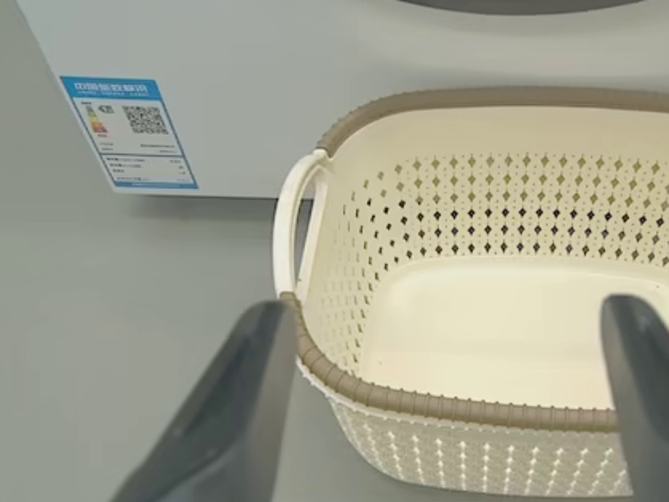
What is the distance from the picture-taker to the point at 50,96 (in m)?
0.726

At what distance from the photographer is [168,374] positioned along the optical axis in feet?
1.748

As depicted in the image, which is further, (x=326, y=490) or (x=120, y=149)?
(x=120, y=149)

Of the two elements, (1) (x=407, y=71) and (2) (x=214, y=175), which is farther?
(2) (x=214, y=175)

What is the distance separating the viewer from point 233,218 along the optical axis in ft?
2.024

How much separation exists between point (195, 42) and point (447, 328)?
24.2 centimetres

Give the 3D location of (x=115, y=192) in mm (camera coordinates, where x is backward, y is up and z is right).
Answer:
(-610, 44, -161)

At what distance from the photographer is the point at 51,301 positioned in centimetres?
58.1

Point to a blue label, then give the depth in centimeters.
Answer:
[131,133], 55.4 centimeters

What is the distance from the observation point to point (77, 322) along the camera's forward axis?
0.566m

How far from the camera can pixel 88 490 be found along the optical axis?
1.594 feet

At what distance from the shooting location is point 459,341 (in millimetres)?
515

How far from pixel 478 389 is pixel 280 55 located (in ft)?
0.786

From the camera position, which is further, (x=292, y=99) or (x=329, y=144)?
(x=292, y=99)

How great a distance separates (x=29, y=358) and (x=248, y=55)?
0.828 feet

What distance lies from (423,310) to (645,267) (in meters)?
0.160

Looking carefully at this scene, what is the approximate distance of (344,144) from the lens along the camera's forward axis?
44.7 centimetres

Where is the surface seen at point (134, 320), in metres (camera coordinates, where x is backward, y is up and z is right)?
(-0.563, -0.048, -0.135)
